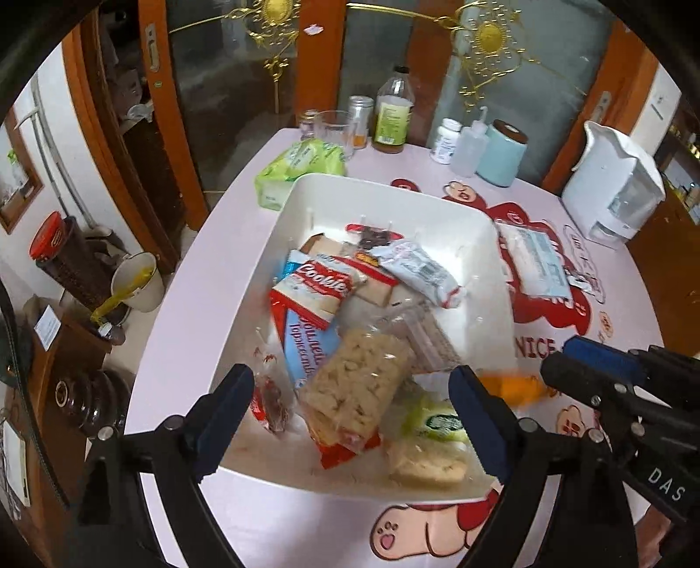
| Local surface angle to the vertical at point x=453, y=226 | 3° |
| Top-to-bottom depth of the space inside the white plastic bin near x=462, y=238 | 3.2 inches |
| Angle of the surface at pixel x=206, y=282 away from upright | 90° |
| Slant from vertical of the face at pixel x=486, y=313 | 2° |
